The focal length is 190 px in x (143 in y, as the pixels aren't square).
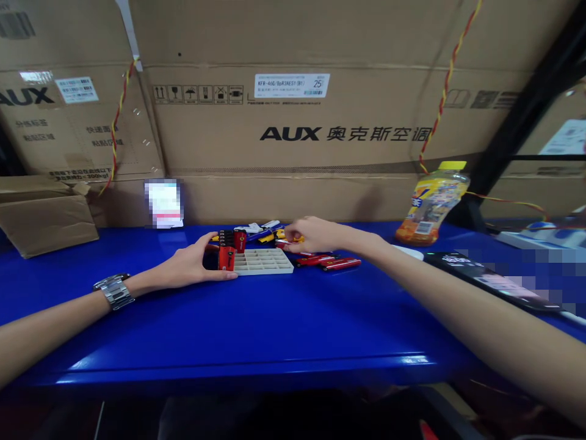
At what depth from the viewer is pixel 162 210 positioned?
43.8cm

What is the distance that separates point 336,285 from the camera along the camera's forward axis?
306 millimetres

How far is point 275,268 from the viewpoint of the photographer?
1.031ft

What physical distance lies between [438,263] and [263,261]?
11.62 inches

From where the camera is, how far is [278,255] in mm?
359

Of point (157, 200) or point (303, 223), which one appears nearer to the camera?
point (303, 223)

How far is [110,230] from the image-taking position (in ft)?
1.22

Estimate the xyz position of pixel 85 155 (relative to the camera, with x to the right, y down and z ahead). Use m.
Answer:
(-0.449, -0.192, 0.299)

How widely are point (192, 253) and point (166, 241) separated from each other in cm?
24.0

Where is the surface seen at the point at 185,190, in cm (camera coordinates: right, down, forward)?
(-27.4, -10.2, 43.5)

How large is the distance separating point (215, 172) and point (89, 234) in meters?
0.35

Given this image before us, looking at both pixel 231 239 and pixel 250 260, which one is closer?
pixel 231 239

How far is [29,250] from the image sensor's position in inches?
8.77

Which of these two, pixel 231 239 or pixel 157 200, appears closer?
pixel 231 239

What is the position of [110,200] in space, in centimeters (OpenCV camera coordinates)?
(-44.9, -6.5, 36.0)

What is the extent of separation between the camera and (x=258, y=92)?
37.2 centimetres

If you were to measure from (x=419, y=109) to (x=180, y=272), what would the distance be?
0.64 m

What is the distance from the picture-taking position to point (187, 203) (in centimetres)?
45.1

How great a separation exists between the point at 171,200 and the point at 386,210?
24.12 inches

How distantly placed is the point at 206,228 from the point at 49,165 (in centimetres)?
41.4

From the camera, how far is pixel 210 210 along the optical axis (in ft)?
1.60
